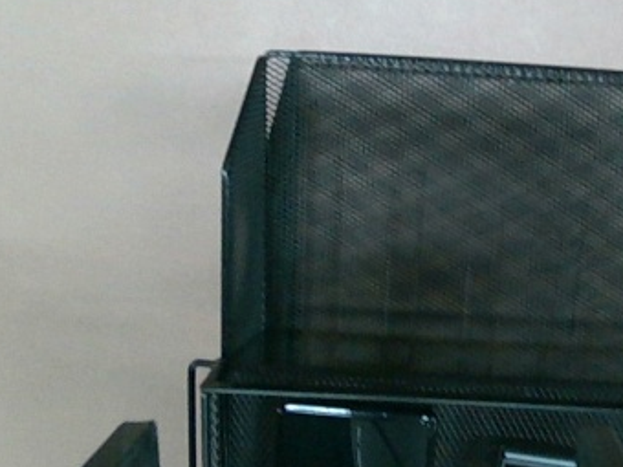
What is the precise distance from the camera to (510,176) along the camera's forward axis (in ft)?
1.351

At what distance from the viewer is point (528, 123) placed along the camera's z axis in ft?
1.319

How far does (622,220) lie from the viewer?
1.338ft

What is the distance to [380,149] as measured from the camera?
42.0 centimetres

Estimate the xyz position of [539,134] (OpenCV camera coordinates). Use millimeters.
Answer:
(135, -58, 403)

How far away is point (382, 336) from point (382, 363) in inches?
0.72

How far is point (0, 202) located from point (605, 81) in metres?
0.373

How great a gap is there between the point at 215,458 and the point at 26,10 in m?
0.281

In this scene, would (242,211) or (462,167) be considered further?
(462,167)

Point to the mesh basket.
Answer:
[490,218]

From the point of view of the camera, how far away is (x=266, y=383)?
0.306 m

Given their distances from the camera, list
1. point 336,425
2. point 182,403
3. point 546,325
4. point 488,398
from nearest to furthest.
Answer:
point 488,398 → point 336,425 → point 546,325 → point 182,403

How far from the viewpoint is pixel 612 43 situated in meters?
0.385

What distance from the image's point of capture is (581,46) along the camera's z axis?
38.8 cm

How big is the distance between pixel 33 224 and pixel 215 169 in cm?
11.9

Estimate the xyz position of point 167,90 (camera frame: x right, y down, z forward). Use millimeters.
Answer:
(-84, -85, 432)

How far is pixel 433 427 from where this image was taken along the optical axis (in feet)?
1.017

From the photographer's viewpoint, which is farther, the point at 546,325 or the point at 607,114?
the point at 546,325
